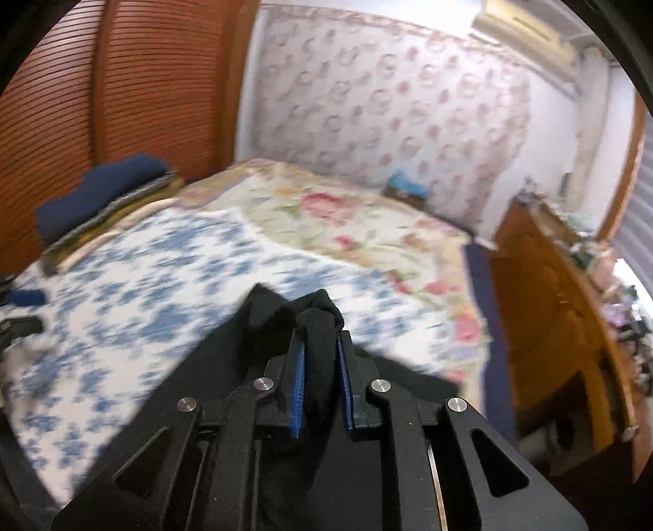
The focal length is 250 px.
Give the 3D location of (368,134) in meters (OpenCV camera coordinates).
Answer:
(0.384, -1.080, 1.753)

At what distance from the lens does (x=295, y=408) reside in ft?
0.221

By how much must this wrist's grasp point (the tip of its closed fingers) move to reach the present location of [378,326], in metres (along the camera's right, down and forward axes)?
(0.075, 0.035, 0.183)

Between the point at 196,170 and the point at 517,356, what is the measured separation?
204.0cm

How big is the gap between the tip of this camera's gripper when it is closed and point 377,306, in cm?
22.3

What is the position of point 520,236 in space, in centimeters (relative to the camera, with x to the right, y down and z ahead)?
(144.2, -24.7, 136.9)

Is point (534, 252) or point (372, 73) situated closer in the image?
point (534, 252)

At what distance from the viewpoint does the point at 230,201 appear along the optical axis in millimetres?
1000

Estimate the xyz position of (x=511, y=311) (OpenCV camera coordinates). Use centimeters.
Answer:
(123.6, 25.9, 126.0)

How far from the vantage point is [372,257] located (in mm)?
907

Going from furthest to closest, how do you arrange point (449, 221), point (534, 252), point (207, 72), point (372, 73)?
point (449, 221) > point (372, 73) > point (534, 252) > point (207, 72)

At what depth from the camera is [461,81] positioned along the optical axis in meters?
1.234

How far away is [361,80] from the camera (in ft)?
4.942

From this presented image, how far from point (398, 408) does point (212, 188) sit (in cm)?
115.4

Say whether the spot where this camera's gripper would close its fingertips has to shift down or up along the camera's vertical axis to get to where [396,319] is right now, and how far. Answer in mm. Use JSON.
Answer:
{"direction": "down", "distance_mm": 29}

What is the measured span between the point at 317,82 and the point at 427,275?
173.5 cm

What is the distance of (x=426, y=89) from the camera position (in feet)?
4.546

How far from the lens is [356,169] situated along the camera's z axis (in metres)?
1.952

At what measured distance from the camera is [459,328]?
27.48 inches

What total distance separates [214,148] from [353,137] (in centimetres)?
112.2

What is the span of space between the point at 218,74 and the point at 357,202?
40.32 inches

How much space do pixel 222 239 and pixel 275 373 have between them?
0.349 metres

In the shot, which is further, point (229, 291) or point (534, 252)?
point (534, 252)

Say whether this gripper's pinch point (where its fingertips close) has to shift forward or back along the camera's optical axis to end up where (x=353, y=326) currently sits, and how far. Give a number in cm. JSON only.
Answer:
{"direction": "forward", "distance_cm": 17.4}

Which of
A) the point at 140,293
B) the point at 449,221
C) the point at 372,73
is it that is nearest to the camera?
the point at 140,293

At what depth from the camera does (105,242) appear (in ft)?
1.038

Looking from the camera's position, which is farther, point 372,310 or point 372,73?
point 372,73
